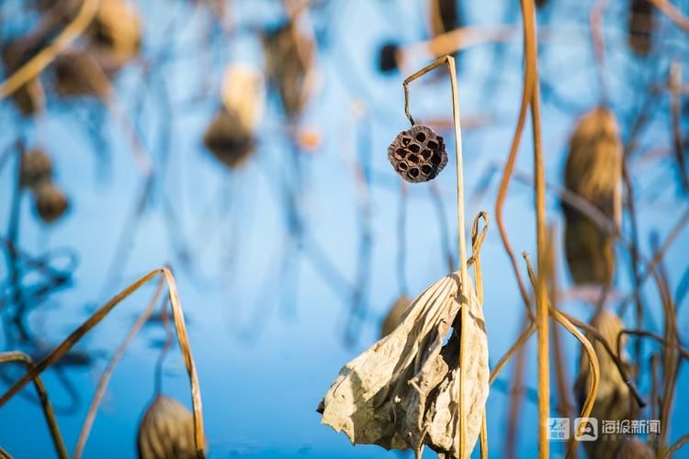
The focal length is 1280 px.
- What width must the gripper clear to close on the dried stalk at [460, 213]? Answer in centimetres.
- 0.8 cm
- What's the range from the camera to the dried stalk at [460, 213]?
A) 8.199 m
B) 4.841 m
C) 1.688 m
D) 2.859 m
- C
